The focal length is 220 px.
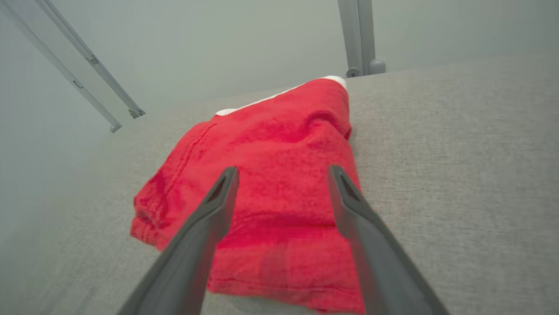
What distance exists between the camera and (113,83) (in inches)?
38.01

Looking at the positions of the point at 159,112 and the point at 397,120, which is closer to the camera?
the point at 397,120

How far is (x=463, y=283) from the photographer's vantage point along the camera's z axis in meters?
0.120

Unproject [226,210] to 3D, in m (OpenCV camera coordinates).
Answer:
(-0.021, 0.021, 0.087)

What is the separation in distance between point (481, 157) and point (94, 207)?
43.7 centimetres

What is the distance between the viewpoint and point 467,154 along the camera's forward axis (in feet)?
0.559

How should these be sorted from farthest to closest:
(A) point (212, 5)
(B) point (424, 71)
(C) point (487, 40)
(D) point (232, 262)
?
(A) point (212, 5) > (C) point (487, 40) > (B) point (424, 71) > (D) point (232, 262)

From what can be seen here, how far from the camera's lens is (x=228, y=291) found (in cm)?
12.5

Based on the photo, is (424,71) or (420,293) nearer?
(420,293)

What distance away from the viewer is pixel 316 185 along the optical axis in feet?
0.484

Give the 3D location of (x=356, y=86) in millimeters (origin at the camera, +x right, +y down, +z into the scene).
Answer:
(102, -95, 300)

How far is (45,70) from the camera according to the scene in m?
0.758

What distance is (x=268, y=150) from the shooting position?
16.4cm

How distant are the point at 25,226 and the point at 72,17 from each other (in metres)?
0.830

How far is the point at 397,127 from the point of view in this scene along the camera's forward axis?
8.42 inches

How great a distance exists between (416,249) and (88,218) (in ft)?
1.239

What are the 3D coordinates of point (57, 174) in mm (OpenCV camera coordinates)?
(-840, 63, 804)

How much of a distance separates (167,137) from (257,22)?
16.57 inches

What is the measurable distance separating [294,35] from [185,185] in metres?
0.557

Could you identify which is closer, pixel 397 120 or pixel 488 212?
pixel 488 212

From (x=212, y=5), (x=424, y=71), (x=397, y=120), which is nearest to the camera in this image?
(x=397, y=120)

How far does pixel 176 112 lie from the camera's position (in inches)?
18.22

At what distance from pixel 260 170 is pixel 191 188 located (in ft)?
0.185
